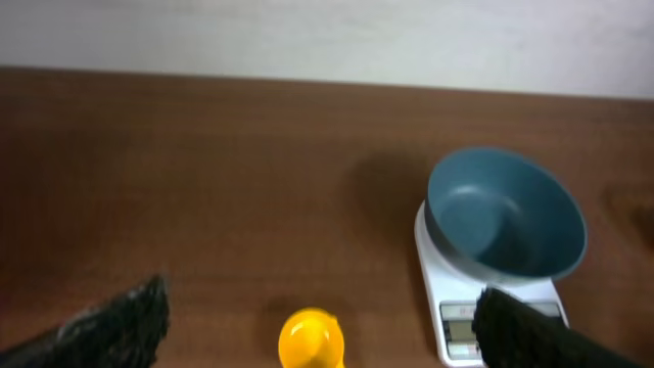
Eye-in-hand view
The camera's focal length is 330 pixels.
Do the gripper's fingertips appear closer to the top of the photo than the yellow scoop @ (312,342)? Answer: Yes.
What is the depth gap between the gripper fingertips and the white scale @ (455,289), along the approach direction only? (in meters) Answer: Still 0.220 m.
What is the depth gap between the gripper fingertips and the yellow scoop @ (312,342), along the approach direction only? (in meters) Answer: Still 0.146 m.
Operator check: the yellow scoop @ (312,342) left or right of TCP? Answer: From what I can see, left.
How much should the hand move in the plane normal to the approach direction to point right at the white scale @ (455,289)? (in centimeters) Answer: Move the gripper 14.8 cm right and 20.6 cm down.
